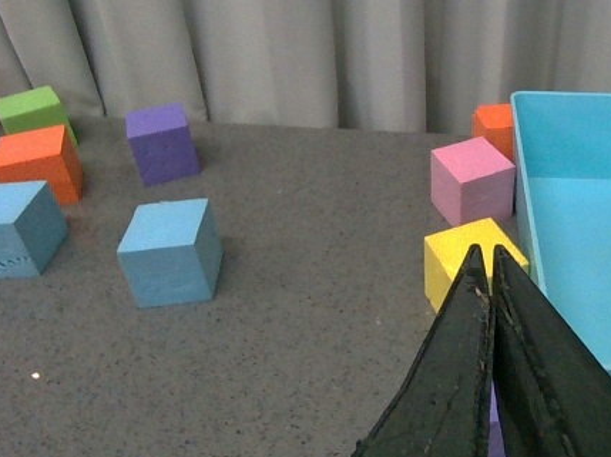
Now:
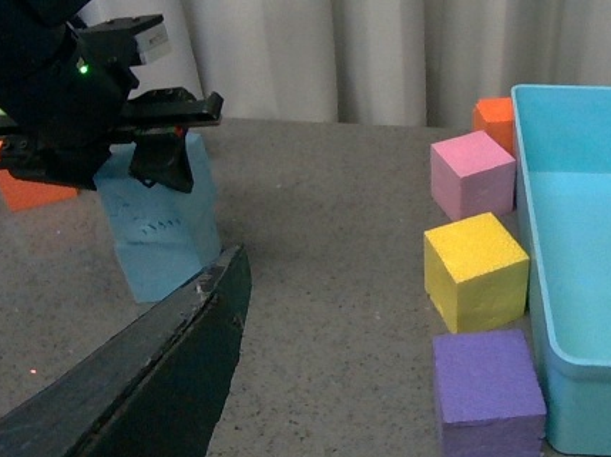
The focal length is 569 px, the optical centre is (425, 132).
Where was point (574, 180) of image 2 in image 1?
[573, 185]
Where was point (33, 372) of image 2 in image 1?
[35, 376]
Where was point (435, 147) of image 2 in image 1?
[435, 153]
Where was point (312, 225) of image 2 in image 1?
[313, 230]
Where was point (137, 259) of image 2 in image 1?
[139, 264]
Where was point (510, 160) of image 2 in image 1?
[510, 166]
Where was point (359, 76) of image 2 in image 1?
[359, 81]
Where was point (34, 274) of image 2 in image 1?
[36, 278]
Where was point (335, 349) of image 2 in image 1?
[336, 354]
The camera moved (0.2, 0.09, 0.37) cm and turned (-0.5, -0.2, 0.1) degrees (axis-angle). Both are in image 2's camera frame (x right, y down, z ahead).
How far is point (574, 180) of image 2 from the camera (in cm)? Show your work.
In image 1: (573, 185)
Lens distortion: small
Without the rotation = (573, 185) rotated by (0.5, 0.2, -0.1) degrees = (575, 180)
Parallax in x = 575 - 574 = 1 px, too small to triangulate
Depth by eye: about 59.9 cm
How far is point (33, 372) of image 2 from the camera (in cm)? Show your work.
In image 1: (35, 376)
Lens distortion: small
Without the rotation = (35, 376) rotated by (0.5, 0.2, -0.1) degrees = (40, 370)
Parallax in x = 40 - 33 = 7 px, too small to triangulate
Depth by eye: about 40.4 cm
